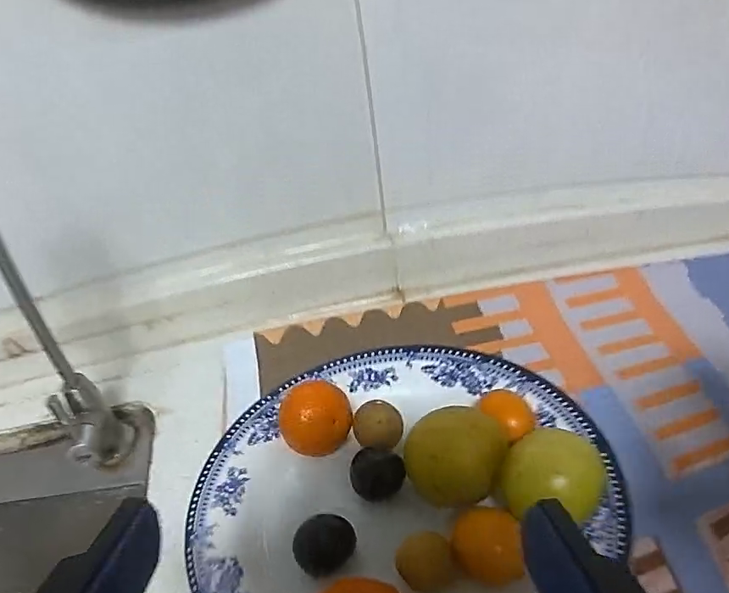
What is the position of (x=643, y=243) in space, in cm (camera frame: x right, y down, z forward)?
(24.2, -5.2, 40.7)

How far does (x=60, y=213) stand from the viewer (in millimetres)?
313

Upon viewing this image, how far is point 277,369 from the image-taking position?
1.090 feet

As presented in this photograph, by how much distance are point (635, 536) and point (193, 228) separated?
328 millimetres

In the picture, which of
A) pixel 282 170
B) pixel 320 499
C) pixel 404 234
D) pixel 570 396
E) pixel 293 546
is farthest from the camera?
pixel 404 234

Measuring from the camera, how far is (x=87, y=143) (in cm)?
29.3

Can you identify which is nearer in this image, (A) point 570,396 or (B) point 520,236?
(A) point 570,396

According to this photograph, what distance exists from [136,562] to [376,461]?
0.165m

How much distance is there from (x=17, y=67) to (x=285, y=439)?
0.927 ft

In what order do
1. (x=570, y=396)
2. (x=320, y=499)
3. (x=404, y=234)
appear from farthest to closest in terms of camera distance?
(x=404, y=234)
(x=570, y=396)
(x=320, y=499)

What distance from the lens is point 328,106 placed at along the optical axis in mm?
317

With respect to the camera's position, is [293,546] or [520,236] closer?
[293,546]

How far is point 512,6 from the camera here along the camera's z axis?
295 mm

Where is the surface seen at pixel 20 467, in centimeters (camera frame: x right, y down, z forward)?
(-25.1, 11.7, 30.4)

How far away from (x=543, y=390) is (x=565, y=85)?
0.710 ft

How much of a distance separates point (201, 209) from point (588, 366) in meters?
0.274

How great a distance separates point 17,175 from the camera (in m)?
0.289

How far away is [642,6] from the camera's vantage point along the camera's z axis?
0.302 meters

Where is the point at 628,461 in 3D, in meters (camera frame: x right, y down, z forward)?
(0.146, 0.085, 0.248)

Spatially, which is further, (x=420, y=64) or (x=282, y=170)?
(x=282, y=170)

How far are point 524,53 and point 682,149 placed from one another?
180mm

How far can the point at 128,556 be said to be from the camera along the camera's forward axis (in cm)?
8.3

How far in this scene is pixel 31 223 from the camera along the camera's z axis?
31.1 centimetres
